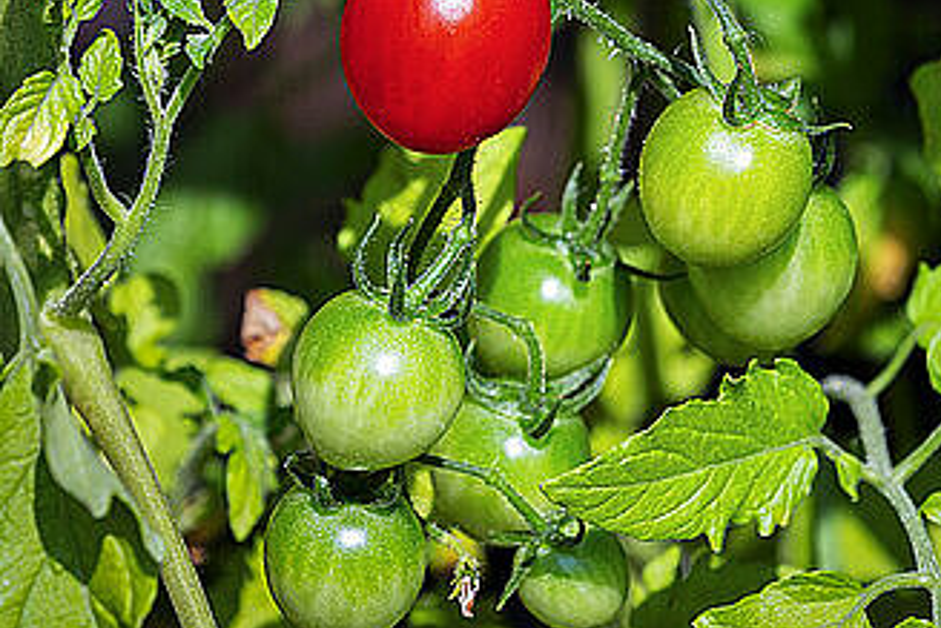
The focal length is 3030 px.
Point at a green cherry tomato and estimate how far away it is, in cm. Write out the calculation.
Pixel: (721, 182)
Edge pixels: (641, 159), (801, 205)
Span in the image = √((801 − 641)² + (205 − 159)²) = 166 px
Physical span ≈ 2.0 cm
Distance = focal length × physical span / span in the image = 3030 × 2.0 / 166 = 36.5 cm
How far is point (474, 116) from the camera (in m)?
0.373
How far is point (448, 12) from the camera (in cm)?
36.6
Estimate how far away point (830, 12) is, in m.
0.666
